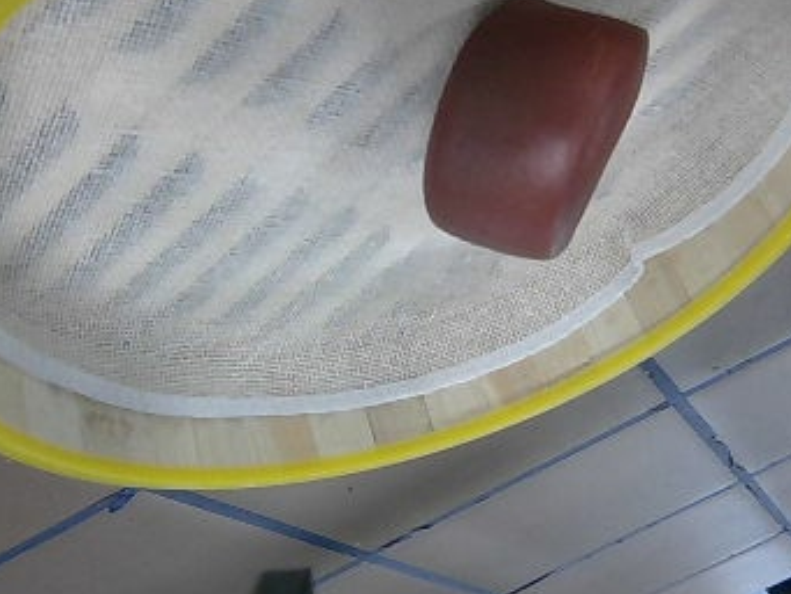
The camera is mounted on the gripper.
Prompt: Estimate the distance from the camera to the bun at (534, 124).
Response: About 24.2 cm.

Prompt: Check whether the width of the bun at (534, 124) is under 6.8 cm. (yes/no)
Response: Yes.

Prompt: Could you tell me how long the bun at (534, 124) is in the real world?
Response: About 6.3 cm.

